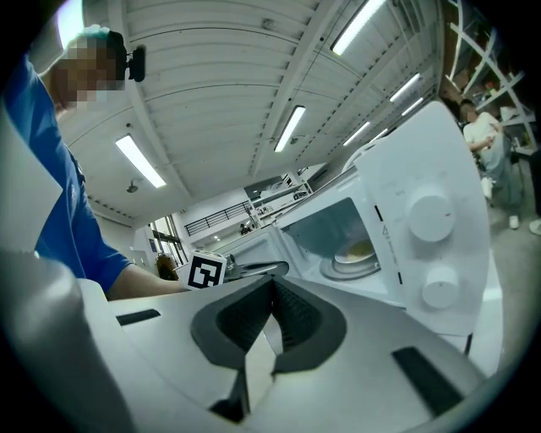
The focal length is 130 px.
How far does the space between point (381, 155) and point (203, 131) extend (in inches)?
93.15

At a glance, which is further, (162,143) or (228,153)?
(228,153)

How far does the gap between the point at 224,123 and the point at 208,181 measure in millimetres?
1697

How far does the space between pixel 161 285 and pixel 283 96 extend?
241.4 centimetres

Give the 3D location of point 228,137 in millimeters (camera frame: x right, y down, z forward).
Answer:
(-791, -1410, 2099)

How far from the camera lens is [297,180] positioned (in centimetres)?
381.8

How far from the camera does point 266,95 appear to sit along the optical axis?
1.580m

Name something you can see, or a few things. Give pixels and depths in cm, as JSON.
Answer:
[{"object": "plate", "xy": [355, 252], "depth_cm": 30.4}]

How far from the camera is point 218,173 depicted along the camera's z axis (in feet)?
9.841

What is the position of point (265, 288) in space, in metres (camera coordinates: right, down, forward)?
(-0.004, 0.059, 0.091)

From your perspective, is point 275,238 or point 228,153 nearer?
point 275,238

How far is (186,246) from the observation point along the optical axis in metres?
3.780

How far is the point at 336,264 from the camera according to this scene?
1.024 feet

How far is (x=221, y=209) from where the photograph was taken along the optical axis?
4.045 meters

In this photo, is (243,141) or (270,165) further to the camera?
(270,165)

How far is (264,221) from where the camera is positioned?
315.1 centimetres

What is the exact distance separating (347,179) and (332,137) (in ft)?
14.833

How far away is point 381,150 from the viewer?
0.258ft
